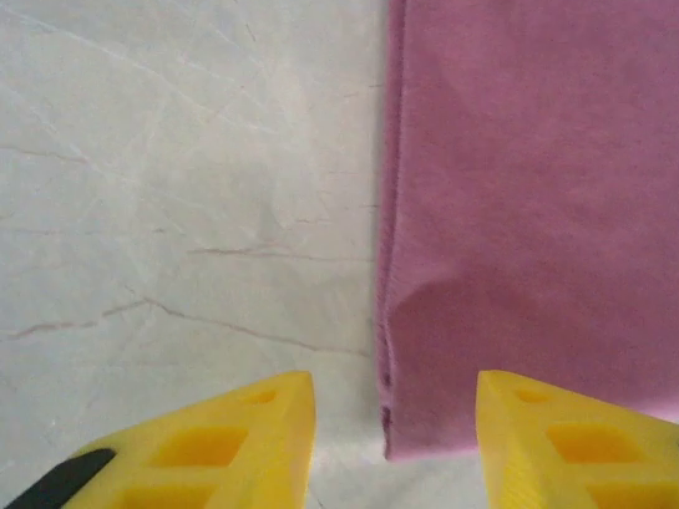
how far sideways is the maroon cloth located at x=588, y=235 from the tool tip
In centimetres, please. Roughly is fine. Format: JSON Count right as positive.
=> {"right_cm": 6}
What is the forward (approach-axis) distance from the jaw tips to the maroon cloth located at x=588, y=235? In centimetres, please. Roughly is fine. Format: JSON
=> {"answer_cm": 7}
